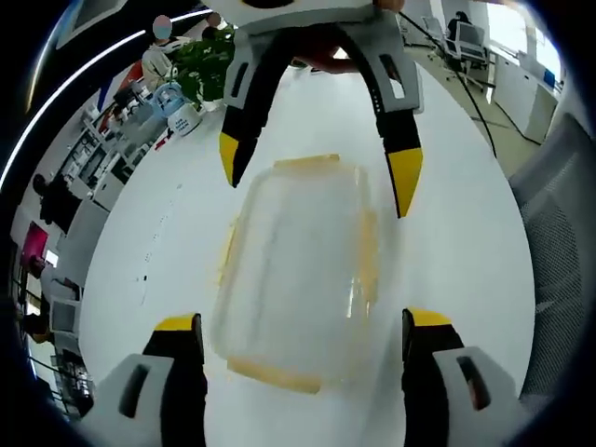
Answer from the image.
the white table at (465, 232) distance to camera = 16.2 centimetres
sensor-to-point at (178, 118) distance = 49.1 centimetres
depth to the point at (428, 302) = 14.5 centimetres
the point at (182, 121) z distance from camera = 50.4 centimetres
which nearer the point at (260, 161) or the point at (405, 281) = the point at (405, 281)
the point at (208, 305) z distance from camera = 21.0 centimetres
